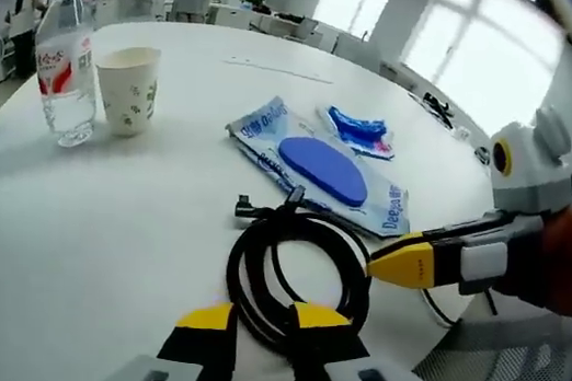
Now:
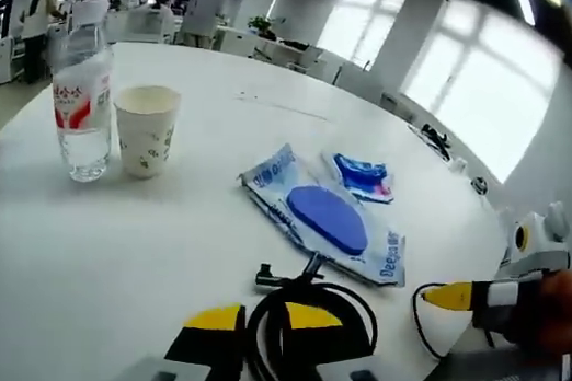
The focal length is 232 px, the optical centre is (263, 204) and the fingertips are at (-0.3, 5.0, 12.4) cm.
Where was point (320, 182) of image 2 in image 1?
[315, 134]
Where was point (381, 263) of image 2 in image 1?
[384, 215]
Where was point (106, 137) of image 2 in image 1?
[90, 99]
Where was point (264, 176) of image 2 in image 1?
[253, 127]
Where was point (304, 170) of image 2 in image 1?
[296, 122]
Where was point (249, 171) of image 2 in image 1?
[236, 122]
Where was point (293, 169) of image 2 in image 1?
[284, 120]
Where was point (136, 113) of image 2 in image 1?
[115, 68]
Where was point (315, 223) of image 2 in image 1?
[308, 173]
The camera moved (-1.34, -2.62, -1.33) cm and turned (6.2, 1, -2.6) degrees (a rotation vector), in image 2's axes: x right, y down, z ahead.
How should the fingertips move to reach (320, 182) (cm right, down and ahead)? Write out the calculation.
Match in image 1: (315, 134)
Lens distortion: too large to triangulate
Estimated depth ≈ 30.5 cm
Right of the camera ≈ 7.7 cm
Down from the camera ≈ -2.9 cm
From the fingertips = (right, down, depth) - fingertips = (7.7, -2.9, 30.5) - (-0.3, 5.0, 12.4) = (8.0, -7.9, 18.1) cm
Between the fingers? no
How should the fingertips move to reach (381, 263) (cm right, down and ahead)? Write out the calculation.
Match in image 1: (384, 215)
Lens distortion: too large to triangulate
Estimated depth ≈ 23.4 cm
Right of the camera ≈ 13.6 cm
Down from the camera ≈ 6.8 cm
From the fingertips = (right, down, depth) - fingertips = (13.6, 6.8, 23.4) - (-0.3, 5.0, 12.4) = (13.9, 1.8, 11.0) cm
Between the fingers? no
